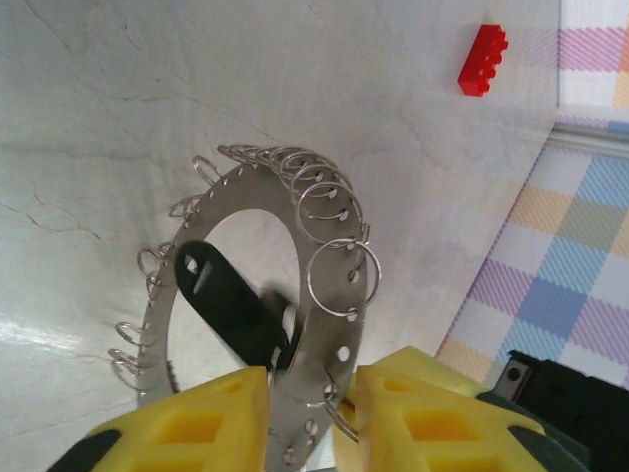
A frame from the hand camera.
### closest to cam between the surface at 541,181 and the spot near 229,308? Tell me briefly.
The spot near 229,308 is closest.

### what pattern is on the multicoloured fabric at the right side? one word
Checkered

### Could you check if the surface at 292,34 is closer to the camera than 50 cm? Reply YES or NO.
YES.

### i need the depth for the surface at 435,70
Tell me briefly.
I'd say 37.0 cm.

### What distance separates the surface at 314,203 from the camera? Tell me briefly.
Around 12.4 cm.

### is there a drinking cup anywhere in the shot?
No, no cup visible.

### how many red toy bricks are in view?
There is one red toy brick.

